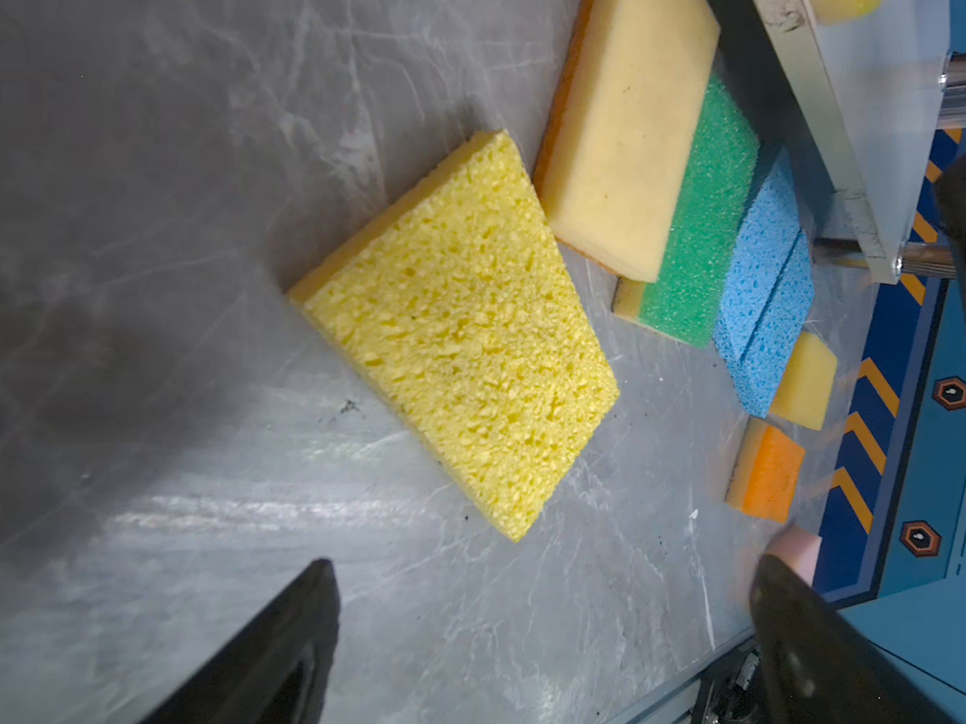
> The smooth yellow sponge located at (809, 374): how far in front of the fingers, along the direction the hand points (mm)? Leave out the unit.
282
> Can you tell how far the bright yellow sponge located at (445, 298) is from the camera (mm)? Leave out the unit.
141
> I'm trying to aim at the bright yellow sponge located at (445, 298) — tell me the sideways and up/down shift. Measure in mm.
29 left, then 29 up
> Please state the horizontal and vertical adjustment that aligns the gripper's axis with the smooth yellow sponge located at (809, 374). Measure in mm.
233 right, then 139 down
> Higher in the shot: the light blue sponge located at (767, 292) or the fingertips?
the light blue sponge located at (767, 292)
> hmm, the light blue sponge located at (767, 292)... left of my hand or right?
right
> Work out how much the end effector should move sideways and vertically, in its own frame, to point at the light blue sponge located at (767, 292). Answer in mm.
161 right, then 49 down
